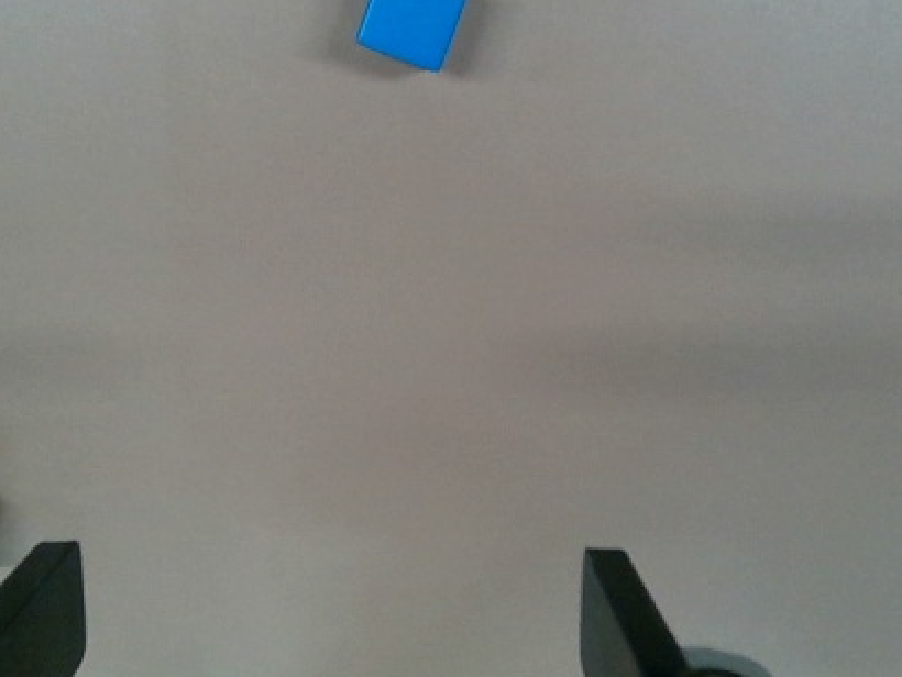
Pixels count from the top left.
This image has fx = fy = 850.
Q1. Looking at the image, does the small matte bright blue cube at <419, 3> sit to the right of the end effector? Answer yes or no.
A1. Yes

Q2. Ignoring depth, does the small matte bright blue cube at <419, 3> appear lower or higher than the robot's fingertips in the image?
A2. Higher

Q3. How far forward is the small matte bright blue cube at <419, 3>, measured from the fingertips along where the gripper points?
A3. 318 millimetres

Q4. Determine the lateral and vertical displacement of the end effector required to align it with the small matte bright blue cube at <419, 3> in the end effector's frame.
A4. Right by 26 millimetres; up by 164 millimetres

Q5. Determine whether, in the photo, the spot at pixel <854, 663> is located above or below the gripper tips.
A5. Below

